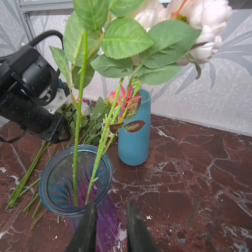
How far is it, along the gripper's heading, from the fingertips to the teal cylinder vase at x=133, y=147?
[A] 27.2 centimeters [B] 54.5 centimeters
A
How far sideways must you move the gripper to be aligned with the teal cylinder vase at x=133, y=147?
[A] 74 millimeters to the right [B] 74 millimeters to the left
A
